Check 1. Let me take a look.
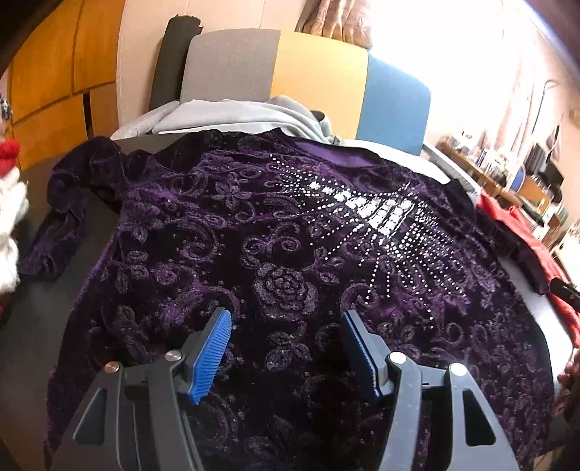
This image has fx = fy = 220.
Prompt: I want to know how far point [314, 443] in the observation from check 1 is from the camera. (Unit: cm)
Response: 8.4 centimeters

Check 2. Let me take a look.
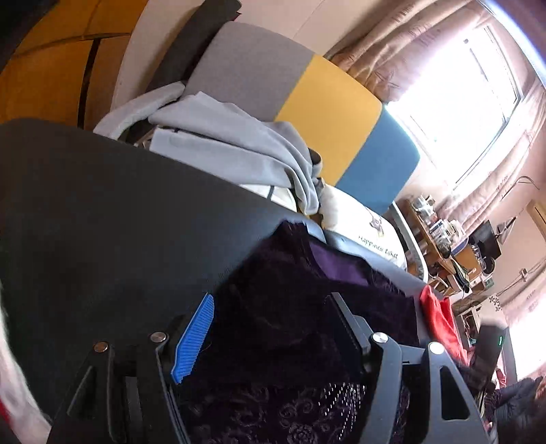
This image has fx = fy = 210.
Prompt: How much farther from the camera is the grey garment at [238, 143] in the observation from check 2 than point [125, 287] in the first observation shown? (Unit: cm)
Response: 42.4 centimeters

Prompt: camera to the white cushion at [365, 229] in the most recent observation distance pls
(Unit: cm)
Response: 74.4 centimeters

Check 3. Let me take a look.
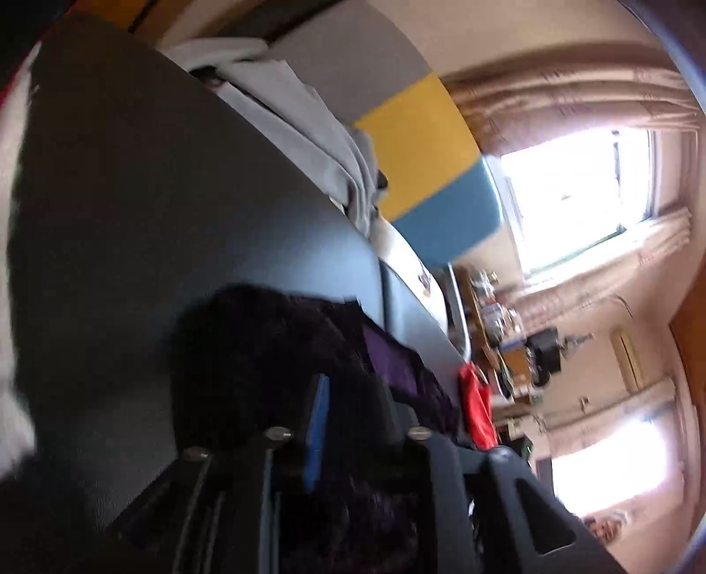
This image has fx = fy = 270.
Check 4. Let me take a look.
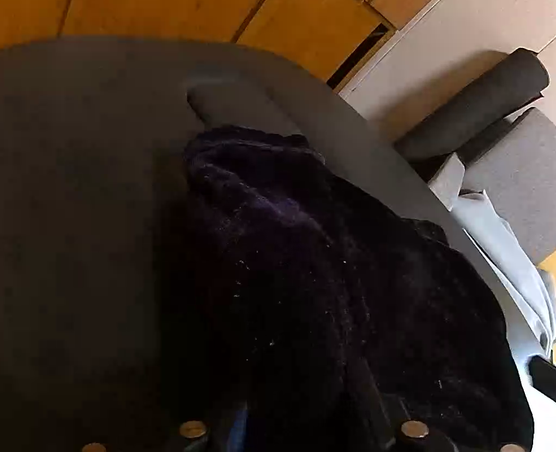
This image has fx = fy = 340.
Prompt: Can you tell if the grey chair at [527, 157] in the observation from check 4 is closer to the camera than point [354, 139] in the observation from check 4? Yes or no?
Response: No

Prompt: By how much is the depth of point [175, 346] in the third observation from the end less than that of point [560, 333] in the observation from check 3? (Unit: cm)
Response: 197.1 centimeters

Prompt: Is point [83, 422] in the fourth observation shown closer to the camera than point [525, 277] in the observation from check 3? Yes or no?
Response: Yes

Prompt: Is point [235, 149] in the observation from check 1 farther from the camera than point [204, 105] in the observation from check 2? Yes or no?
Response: No

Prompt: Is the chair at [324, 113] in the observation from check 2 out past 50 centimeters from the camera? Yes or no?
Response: Yes

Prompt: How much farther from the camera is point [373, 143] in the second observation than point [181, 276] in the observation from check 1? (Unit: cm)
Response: 66.6 centimeters

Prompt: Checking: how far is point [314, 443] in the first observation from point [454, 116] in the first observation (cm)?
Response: 169.8 centimeters

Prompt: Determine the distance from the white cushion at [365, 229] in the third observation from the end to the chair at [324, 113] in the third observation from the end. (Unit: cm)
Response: 48.7 centimeters

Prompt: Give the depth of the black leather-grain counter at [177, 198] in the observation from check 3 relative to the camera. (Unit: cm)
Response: 17.4 centimeters

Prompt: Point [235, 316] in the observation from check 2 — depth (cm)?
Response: 20.4 centimeters

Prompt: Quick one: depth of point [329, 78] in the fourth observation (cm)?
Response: 85.1 centimeters

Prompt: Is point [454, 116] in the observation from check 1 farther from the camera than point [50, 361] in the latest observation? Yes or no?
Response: Yes

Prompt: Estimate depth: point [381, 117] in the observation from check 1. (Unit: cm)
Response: 78.3 centimeters

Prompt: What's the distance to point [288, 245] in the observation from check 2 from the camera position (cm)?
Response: 29.5 centimeters

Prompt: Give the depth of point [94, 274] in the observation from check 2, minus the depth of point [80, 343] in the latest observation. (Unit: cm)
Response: 5.1 centimeters

